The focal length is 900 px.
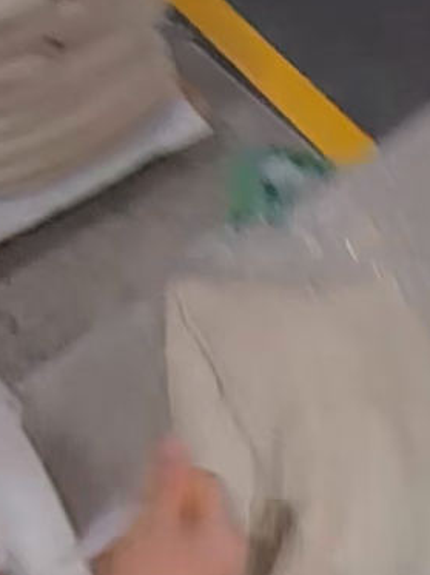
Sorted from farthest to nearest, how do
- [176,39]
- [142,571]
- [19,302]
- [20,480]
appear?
[176,39]
[19,302]
[20,480]
[142,571]

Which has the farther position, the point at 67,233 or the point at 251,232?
the point at 67,233

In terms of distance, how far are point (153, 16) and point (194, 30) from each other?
486mm

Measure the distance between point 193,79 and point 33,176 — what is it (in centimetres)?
59.9

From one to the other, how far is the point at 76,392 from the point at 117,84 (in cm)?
97.0

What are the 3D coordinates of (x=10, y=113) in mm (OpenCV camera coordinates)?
(-348, -296, 1503)

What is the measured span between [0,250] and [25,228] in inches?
2.34

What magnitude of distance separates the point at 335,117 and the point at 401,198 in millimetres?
1130

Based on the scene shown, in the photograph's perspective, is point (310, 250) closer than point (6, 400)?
No

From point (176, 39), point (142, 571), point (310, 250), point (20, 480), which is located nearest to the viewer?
point (142, 571)

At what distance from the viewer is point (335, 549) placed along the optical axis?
2.178 ft

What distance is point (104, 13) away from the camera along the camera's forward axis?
4.876ft

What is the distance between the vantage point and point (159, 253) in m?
1.772

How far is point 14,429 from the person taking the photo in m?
0.725

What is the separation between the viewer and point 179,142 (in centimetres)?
175.5

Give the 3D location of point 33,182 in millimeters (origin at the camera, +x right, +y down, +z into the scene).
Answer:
(-329, -190, 1613)

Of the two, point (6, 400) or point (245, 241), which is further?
point (245, 241)

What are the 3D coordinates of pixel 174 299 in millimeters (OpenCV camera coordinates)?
(-34, 9, 758)

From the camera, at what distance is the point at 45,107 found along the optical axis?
5.052ft

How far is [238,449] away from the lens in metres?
0.715

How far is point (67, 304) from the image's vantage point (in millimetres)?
1728

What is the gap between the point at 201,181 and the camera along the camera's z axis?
1782 millimetres

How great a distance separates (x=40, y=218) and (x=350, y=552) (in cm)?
113.9
